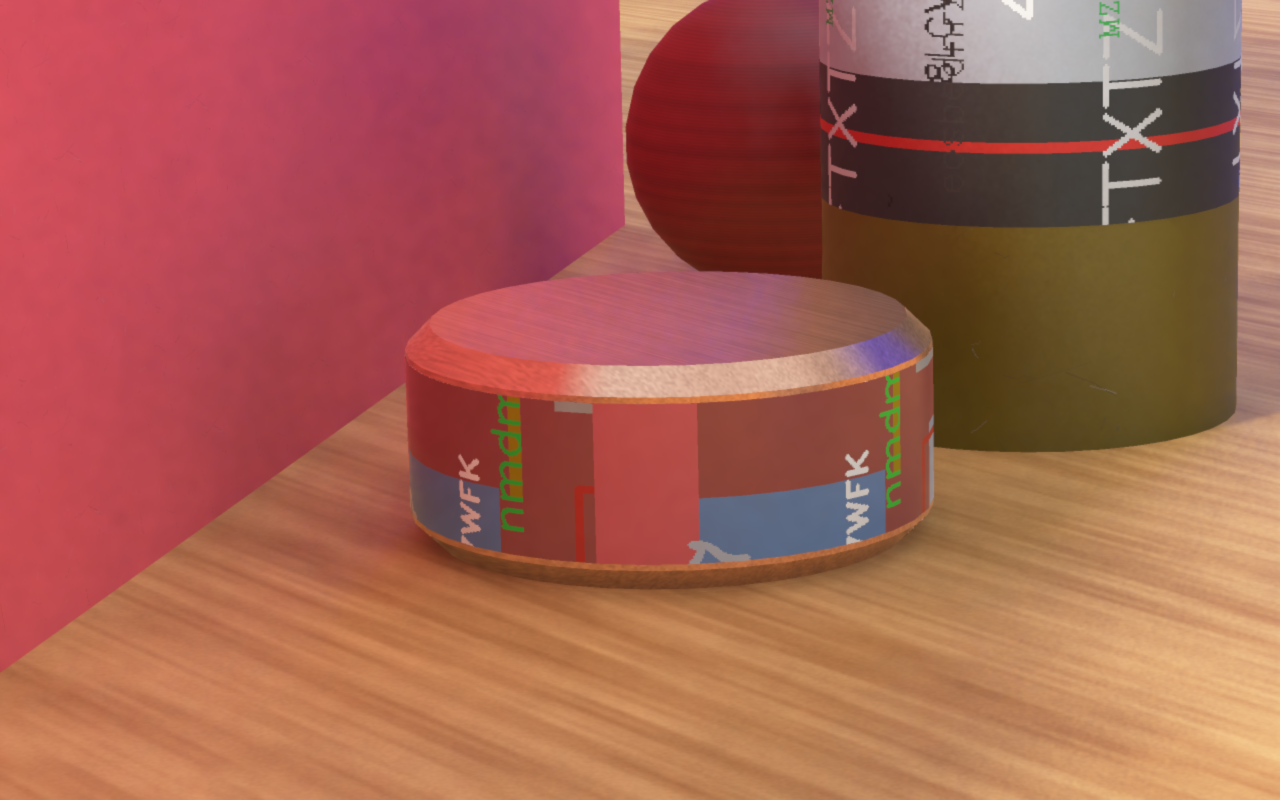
[INFO] the point at 133,307 ↔ the can at 670,428 distance (mm): 88
[INFO] nearer of the point at 7,69 and the point at 1148,257: point at 7,69
[INFO] lens-to-can at 670,428 distance (mm): 550
[INFO] which nearer the point at 295,270 or the point at 811,269: point at 295,270
